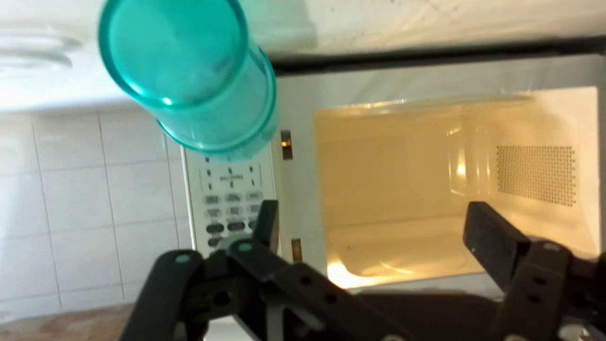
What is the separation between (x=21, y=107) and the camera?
1.567 feet

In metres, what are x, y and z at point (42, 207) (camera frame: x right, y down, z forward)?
(-0.469, 0.064, 0.619)

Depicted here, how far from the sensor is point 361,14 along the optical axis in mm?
238

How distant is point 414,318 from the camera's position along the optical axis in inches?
3.37

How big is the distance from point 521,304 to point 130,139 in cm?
66.3

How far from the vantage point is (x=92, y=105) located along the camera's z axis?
52.8 centimetres

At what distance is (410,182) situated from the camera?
614 mm

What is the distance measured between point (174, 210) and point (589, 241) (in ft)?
2.015

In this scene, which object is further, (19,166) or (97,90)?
(19,166)

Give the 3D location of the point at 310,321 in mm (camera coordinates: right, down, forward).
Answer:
(1, 35, 81)

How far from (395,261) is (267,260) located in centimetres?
38.6

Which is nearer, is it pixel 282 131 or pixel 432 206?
pixel 282 131

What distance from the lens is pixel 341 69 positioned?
0.348 meters

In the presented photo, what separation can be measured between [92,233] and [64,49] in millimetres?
486

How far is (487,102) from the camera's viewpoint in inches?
14.58

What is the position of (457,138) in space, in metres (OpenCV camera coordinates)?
(0.266, -0.059, 0.611)

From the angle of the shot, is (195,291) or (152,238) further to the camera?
(152,238)

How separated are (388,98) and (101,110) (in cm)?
50.0

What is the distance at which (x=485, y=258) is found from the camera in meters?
0.141

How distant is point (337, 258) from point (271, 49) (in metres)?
0.280

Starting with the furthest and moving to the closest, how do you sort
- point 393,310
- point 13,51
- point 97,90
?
point 97,90 > point 13,51 > point 393,310

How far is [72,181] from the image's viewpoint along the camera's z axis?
2.041 feet

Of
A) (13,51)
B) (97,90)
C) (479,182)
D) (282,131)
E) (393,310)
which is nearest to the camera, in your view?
(393,310)
